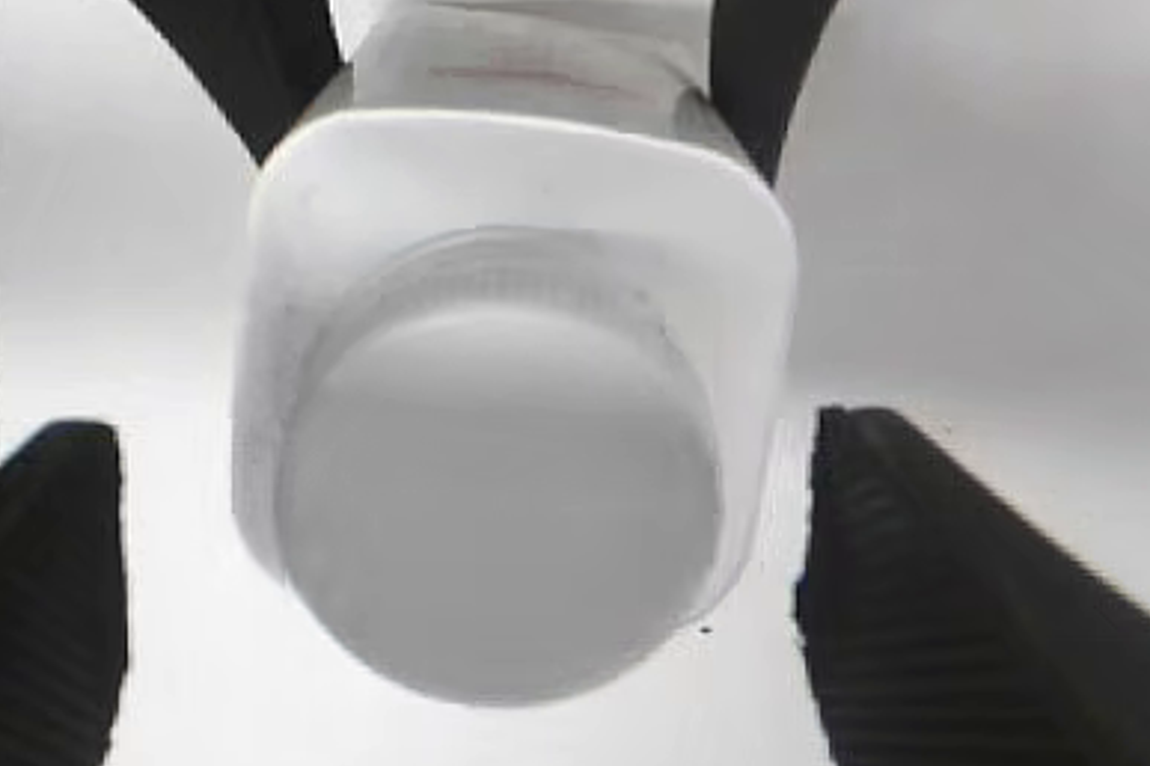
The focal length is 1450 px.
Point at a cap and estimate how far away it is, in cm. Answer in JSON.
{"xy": [491, 497], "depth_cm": 12.3}
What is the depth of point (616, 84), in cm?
16.9
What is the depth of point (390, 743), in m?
0.264
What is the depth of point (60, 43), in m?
0.245
